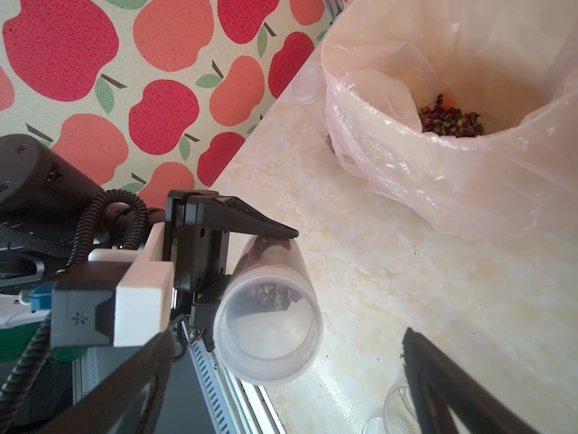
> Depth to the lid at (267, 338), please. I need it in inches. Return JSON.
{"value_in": 5.1}
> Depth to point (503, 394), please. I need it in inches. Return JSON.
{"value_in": 11.8}
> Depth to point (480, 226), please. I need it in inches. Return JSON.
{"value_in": 7.3}
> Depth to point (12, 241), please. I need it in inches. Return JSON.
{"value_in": 5.7}
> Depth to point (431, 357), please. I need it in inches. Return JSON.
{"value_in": 3.2}
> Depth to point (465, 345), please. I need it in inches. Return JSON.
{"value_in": 12.9}
